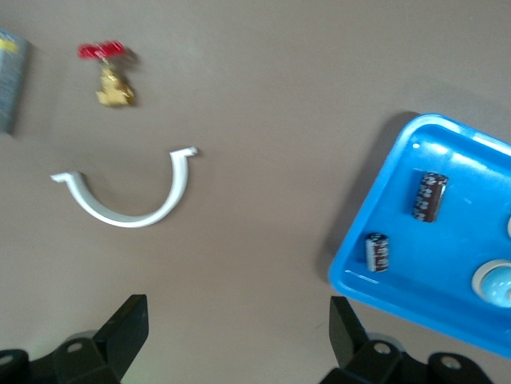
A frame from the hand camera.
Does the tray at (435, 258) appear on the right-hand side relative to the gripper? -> Yes.
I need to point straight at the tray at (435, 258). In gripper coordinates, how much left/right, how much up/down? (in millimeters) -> Right 266 mm / down 52 mm.
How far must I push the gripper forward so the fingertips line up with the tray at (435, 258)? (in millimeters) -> 276 mm.
